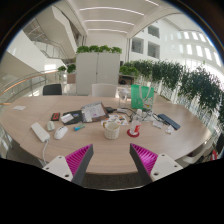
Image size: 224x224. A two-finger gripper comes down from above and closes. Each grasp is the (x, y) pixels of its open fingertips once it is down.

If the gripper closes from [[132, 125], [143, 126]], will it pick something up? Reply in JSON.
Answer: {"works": false, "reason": "slips"}

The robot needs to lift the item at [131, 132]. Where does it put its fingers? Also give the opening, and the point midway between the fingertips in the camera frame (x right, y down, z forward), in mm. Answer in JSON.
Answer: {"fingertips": [[133, 114], [143, 115]], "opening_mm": 67, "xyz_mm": [165, 19, 528]}

